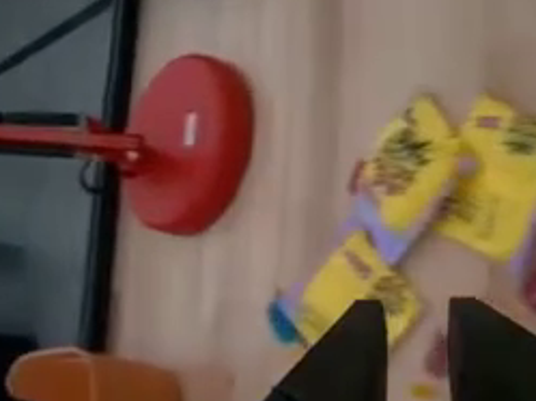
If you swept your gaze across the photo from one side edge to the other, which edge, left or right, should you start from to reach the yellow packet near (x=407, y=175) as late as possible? left
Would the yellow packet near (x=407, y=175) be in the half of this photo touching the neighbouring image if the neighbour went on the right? yes
